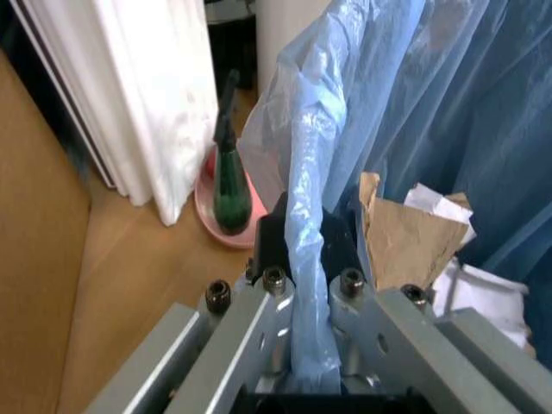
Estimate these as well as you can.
Give the depth of pixel <383, 89> relative to the camera. Report lengths in inches. Answer in a sentence.
Answer:
Measured from the camera, pixel <383, 89> is 6.4 inches away.
How far are pixel <107, 156> and pixel <352, 40> from each other? Report lengths in inches. Answer in a sentence.
Answer:
distance from pixel <107, 156> to pixel <352, 40> is roughly 20.7 inches
Range to pixel <352, 40>? Report lengths in inches. Answer in a sentence.
Answer:
Measured from the camera, pixel <352, 40> is 5.2 inches away.
Next, the distance between pixel <26, 297> and pixel <414, 143>. Report lengths in inches. Answer in a sentence.
Answer:
Pixel <26, 297> and pixel <414, 143> are 19.7 inches apart.
between pixel <414, 143> and pixel <107, 156> which is further from camera
Answer in a sentence.
Answer:
Looking at pixel <414, 143> and pixel <107, 156>, the one further back is pixel <107, 156>.
